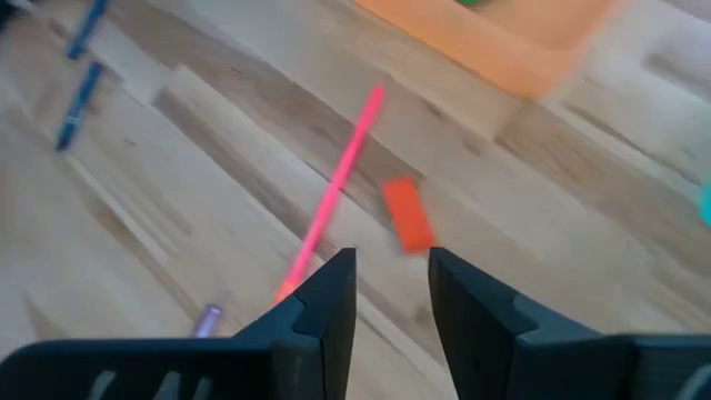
Looking through the camera, the long pink pencil located at [332, 195] is about 255 millimeters away.
To bring the tool in line with the long pink pencil located at [332, 195], nudge it left.
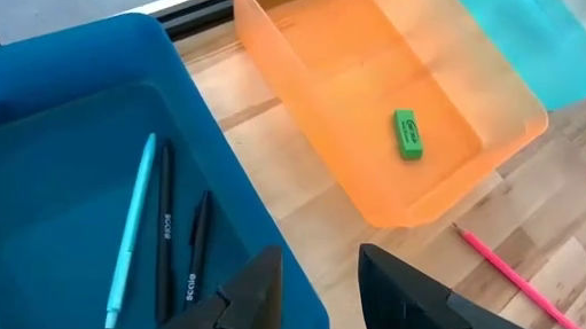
Looking through the camera, the blue bin located at [28, 206] is about 262 millimeters away.
To bring the tool in line with the blue bin located at [28, 206], nudge it left.
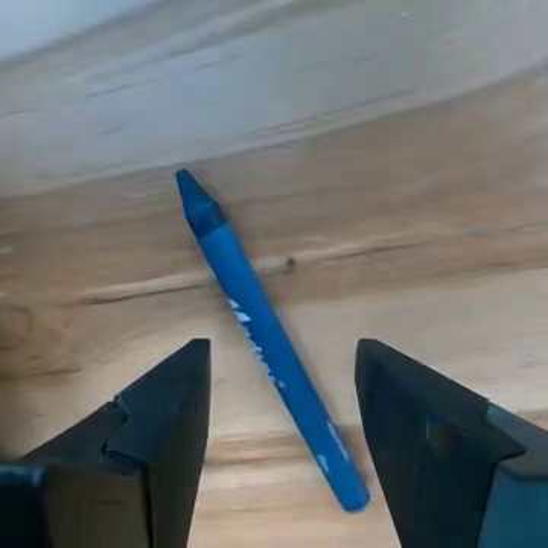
Looking through the camera, the blue crayon located at [267, 335] is about 111 millimeters away.
